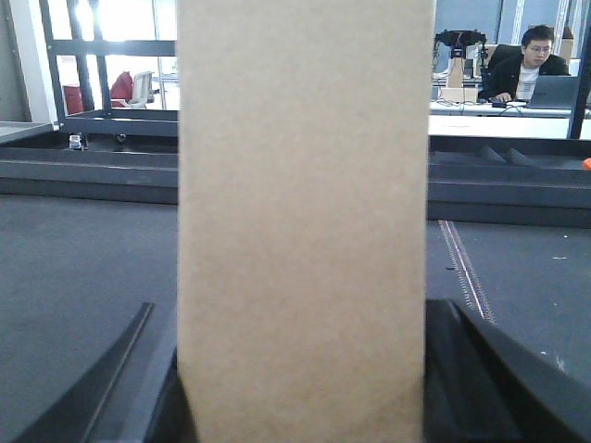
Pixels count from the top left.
viewer distance to point [150, 322] = 3.8 in
the dark grey woven conveyor @ [83, 259] depth estimate = 30.5 in
the plain tan cardboard box @ [305, 184] distance from viewpoint = 3.4 in
point [416, 290] distance from viewpoint = 3.4 in
point [123, 135] range from camera = 74.4 in
